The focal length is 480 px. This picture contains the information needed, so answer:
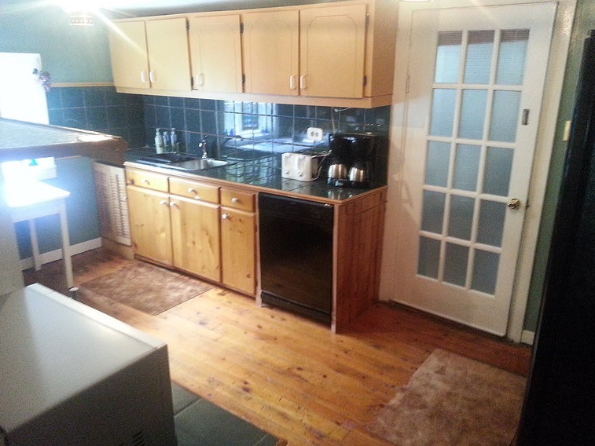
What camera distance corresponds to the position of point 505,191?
2.81 m

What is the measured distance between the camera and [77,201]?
4226mm

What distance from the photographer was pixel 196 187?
3463mm

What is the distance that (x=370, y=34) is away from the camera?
2.71 meters

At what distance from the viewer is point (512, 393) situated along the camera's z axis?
2.47 m

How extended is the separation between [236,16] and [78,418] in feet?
9.73

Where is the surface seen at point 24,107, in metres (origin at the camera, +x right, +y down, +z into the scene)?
(-2.10, -0.89, 3.69)

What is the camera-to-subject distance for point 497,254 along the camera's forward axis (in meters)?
2.92

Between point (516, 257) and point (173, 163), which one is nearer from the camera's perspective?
point (516, 257)

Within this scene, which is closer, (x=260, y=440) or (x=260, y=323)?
(x=260, y=440)

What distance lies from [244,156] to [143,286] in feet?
4.26

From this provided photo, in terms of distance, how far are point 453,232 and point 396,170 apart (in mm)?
544

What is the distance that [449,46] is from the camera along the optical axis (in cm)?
282

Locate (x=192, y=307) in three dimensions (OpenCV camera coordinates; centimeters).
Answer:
(-73, 59, 337)

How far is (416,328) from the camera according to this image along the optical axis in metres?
3.12

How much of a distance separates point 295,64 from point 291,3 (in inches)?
19.6

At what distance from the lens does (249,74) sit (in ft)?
10.7

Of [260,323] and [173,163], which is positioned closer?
[260,323]

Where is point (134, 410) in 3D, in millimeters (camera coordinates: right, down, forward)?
(-295, 339, 868)

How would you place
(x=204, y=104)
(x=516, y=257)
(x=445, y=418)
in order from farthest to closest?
(x=204, y=104)
(x=516, y=257)
(x=445, y=418)

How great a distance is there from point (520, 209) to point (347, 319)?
1.25 m

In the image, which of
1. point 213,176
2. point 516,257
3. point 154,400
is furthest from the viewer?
point 213,176

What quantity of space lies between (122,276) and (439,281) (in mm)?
2429
